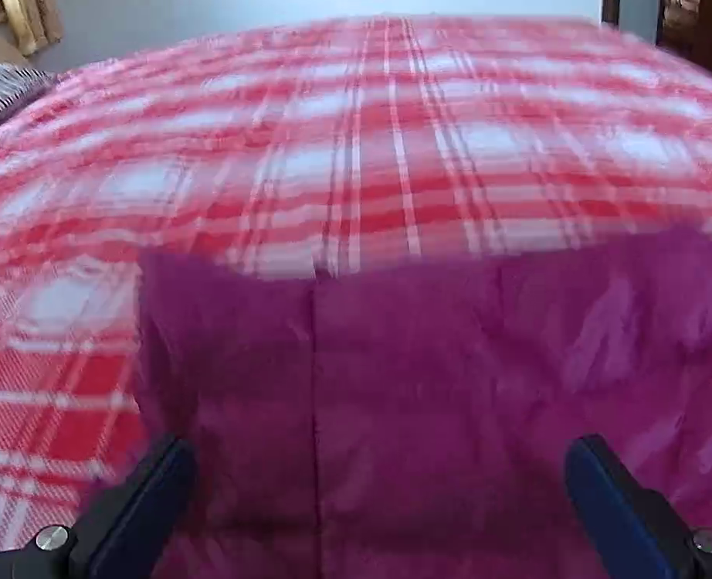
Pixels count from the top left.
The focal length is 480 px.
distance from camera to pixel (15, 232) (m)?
0.369 metres or so.
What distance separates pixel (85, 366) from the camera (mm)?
Close to 231 millimetres.
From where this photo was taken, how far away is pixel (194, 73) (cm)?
Estimated at 75.5 centimetres.
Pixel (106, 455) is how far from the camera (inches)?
Pixel (106, 455) sits about 7.4 inches away.
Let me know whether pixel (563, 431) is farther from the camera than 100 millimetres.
Yep.
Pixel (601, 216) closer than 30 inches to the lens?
Yep.
